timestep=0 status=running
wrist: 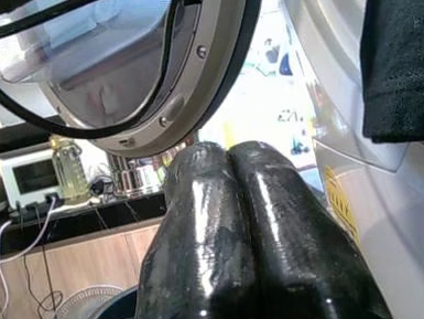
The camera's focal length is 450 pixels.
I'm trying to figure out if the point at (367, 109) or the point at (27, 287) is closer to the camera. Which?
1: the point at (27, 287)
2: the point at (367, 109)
2
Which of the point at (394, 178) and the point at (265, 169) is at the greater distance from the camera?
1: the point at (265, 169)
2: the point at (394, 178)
2
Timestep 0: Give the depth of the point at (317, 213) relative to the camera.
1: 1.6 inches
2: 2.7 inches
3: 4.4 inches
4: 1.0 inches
2
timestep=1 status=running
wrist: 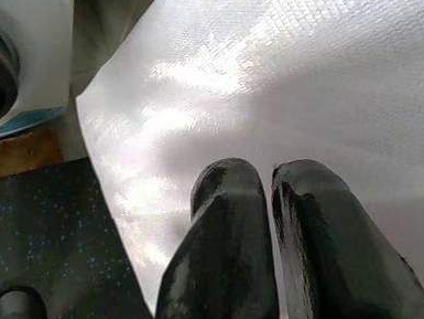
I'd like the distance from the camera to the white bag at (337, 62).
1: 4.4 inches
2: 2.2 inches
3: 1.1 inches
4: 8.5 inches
1
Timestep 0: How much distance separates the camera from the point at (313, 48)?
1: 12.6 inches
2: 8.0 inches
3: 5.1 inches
1
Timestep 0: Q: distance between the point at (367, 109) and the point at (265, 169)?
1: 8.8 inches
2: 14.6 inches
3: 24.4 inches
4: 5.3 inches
4
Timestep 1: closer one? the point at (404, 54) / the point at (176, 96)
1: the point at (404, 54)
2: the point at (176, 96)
1
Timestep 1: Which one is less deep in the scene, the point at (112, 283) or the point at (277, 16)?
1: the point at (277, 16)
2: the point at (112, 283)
1
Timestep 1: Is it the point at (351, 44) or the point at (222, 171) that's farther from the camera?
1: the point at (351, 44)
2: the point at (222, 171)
1
